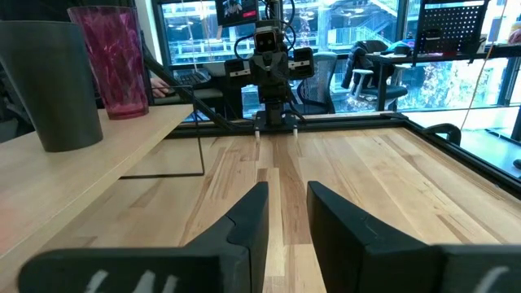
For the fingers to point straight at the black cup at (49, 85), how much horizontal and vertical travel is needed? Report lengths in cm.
left 22.4 and up 2.2
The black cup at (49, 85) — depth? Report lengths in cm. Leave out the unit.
25.8
